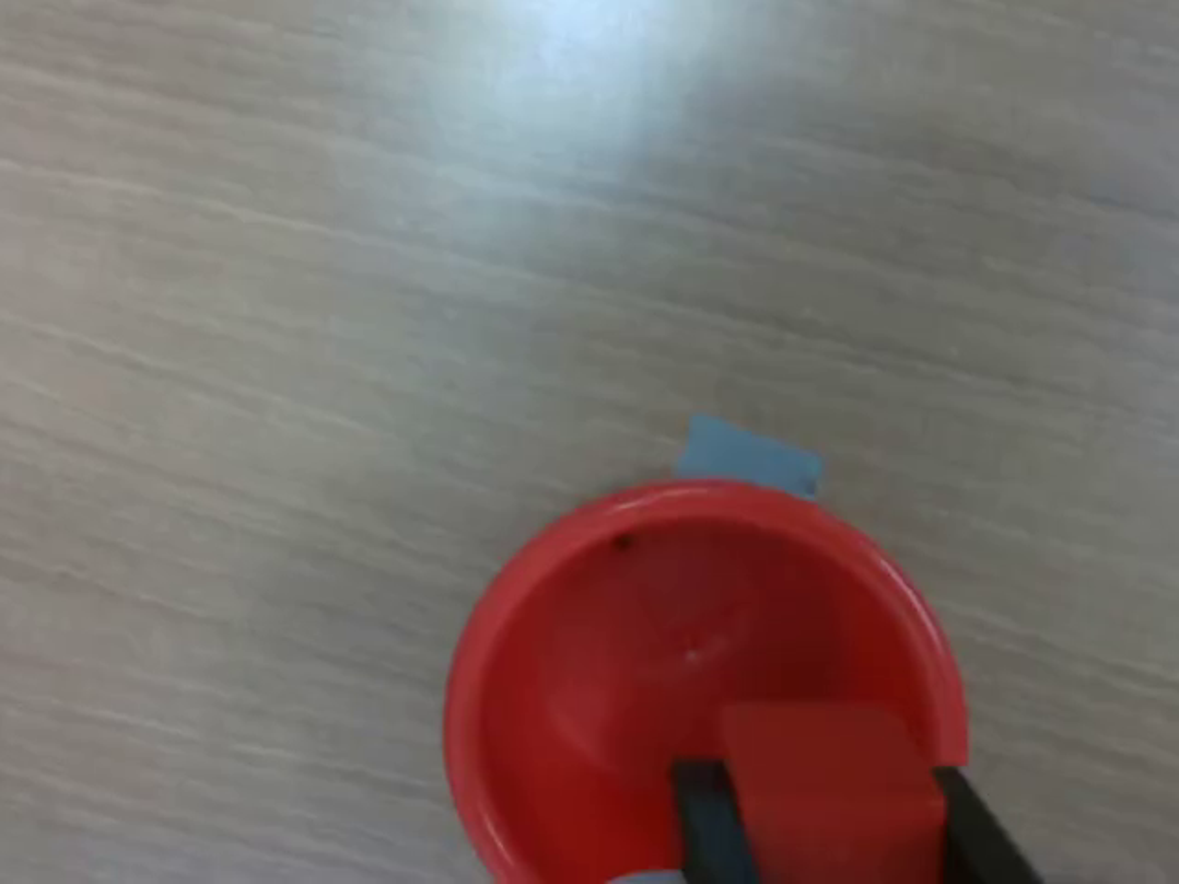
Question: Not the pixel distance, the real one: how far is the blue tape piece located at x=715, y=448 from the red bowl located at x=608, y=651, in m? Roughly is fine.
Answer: ~0.06 metres

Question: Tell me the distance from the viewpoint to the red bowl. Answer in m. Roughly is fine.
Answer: ~0.28 metres

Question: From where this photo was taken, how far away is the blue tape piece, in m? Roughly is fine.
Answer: ~0.28 metres

